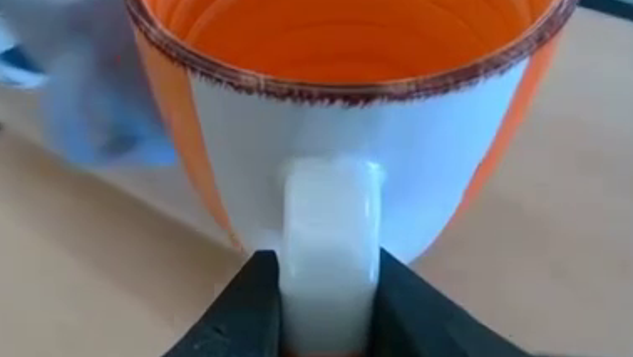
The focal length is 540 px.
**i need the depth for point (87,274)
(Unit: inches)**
I'd estimate 10.0 in.

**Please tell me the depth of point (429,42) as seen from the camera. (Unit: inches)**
About 5.7 in from the camera.

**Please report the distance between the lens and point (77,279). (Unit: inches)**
About 10.0 in.

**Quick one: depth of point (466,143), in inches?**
Somewhere near 3.8 in.

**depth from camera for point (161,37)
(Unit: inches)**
About 3.5 in from the camera.

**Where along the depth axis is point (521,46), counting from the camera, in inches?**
Somewhere near 3.5 in.

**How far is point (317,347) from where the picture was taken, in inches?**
Maybe 3.5 in.

